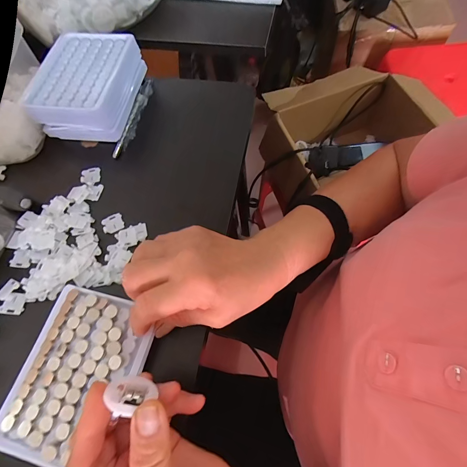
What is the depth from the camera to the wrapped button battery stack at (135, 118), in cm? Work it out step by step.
Opposite edges: (151, 79), (116, 159)
Actual size across the line of sight ≈ 11.3 cm
Apparent size = √((151 - 116)² + (159 - 79)²) = 87 px
Focal length ≈ 280 px
Depth = focal length × actual size / apparent size = 280 × 11.3 / 87 = 36.4 cm
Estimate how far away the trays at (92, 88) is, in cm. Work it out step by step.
Opposite edges: (25, 90), (139, 90)
Actual size across the line of sight ≈ 14.2 cm
Apparent size = 139 - 25 = 114 px
Depth = focal length × actual size / apparent size = 280 × 14.2 / 114 = 34.9 cm
